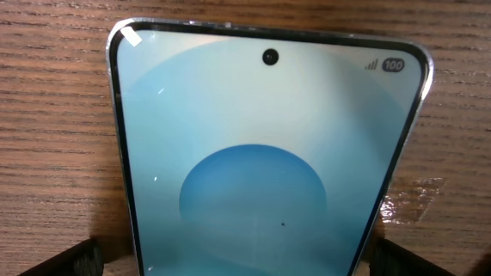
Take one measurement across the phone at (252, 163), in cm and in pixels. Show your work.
Actual size ≈ 7.4 cm
Edges: (122, 163), (395, 163)
Size in the image = 395 - 122 = 273 px
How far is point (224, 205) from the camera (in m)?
0.08
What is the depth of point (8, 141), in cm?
7.9
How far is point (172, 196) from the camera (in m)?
0.08
